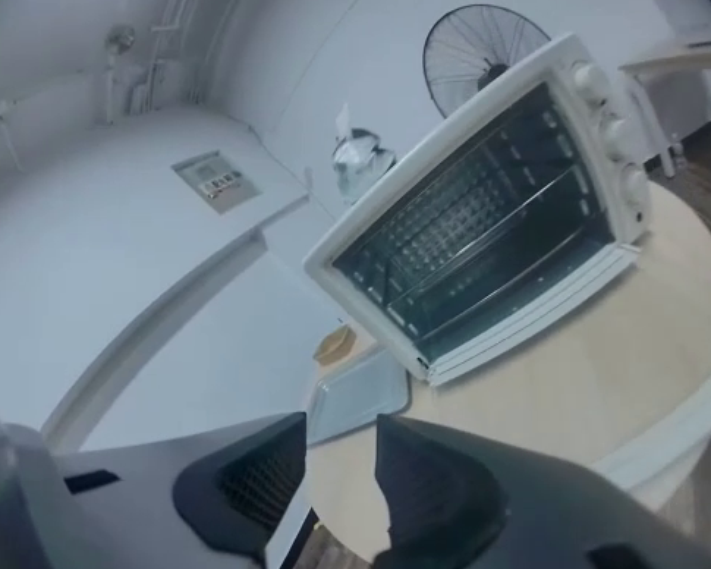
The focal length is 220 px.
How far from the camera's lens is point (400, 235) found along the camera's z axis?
48.7cm

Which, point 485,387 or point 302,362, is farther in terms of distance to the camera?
point 302,362

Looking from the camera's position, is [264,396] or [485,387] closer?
[485,387]

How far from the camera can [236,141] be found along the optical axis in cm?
167.0

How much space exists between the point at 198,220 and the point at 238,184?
1.660 ft

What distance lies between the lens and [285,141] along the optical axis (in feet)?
5.770

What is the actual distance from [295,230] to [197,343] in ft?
3.581

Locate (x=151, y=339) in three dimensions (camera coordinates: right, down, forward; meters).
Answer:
(-1.076, 0.264, 0.883)

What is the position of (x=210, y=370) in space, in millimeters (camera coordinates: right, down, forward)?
(-796, 456, 1014)

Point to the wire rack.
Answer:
[472,219]

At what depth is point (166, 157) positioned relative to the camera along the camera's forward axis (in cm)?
119.7

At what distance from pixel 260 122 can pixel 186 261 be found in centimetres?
151.7

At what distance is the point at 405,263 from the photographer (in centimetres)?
50.6

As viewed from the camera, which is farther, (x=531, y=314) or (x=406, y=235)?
(x=406, y=235)

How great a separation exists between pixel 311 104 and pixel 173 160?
1.116 meters

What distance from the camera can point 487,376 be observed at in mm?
259

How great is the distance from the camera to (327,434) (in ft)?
1.269

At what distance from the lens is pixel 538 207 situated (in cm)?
34.4
